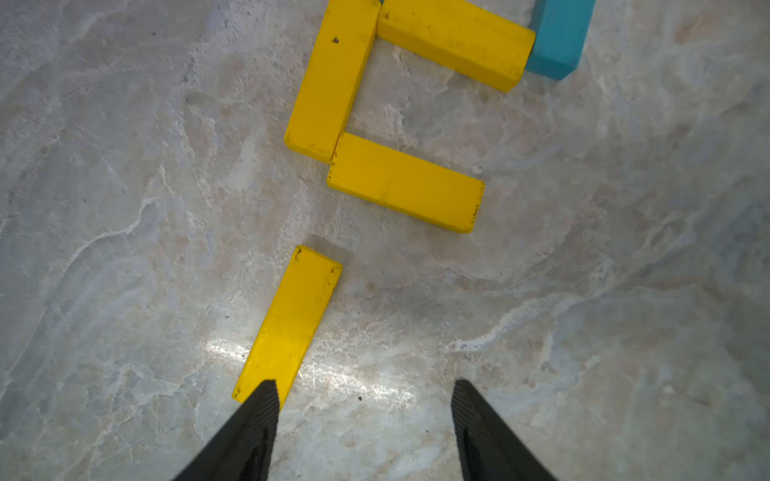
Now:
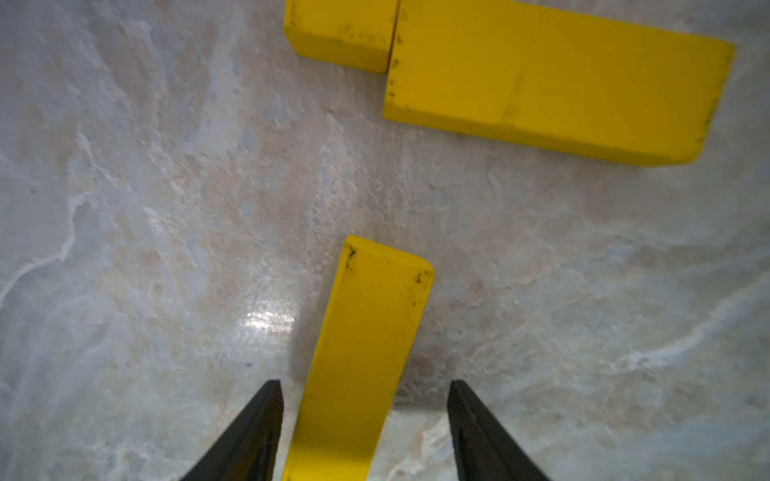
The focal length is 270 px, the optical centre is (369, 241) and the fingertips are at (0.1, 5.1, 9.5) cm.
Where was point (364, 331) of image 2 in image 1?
[299, 296]
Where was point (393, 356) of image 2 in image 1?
[313, 313]
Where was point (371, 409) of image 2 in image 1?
[296, 345]
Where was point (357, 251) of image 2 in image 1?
[302, 250]
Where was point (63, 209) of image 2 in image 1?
[138, 204]
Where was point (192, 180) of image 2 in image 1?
[219, 200]
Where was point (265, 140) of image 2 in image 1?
[264, 186]
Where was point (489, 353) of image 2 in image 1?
[375, 329]
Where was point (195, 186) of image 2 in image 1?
[219, 204]
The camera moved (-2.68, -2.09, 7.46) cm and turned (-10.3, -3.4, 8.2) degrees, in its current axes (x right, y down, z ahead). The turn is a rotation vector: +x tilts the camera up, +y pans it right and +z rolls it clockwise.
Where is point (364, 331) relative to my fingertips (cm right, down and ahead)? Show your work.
In image 1: (299, 296)
Lens distortion: small
With the camera's turn undone = (299, 296) rotated by (10.3, 3.4, -8.2) degrees = (322, 254)
Shift in y = 254 − 331 = -77 px
Pixels from centre = 254 − 241 = 13 px
Depth = (focal length × move down − pixels from centre × move ahead) ÷ shift = (270 × (-2.09) − 13 × 7.46) ÷ (-77) = (-564.3 − 96.98) ÷ (-77) = -661.28 ÷ (-77) = 8.6 cm
Right of the camera ≈ -0.1 cm
Down from the camera ≈ 2.7 cm
Offset = (right, down, depth) − fingertips = (-0.1, 2.7, 8.6) − (0.1, 5.1, 9.5) = (-0.2, -2.4, -0.9) cm
If I closed now, would that point be between the fingertips? no
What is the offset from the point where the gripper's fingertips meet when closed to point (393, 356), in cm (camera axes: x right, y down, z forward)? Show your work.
In image 1: (313, 313)
Lens distortion: small
With the camera's turn undone = (313, 313) rotated by (10.3, 3.4, -8.2) degrees = (338, 268)
Shift in y = 268 − 356 = -88 px
Pixels from centre = 268 − 241 = 27 px
Depth = (focal length × move down − pixels from centre × move ahead) ÷ shift = (270 × (-2.09) − 27 × 7.46) ÷ (-88) = (-564.3 − 201.42) ÷ (-88) = -765.72 ÷ (-88) = 8.7 cm
Right of the camera ≈ 0.8 cm
Down from the camera ≈ 3.5 cm
Offset = (right, down, depth) − fingertips = (0.8, 3.5, 8.7) − (0.1, 5.1, 9.5) = (0.7, -1.6, -0.8) cm
If I closed now, would that point be between the fingertips? maybe
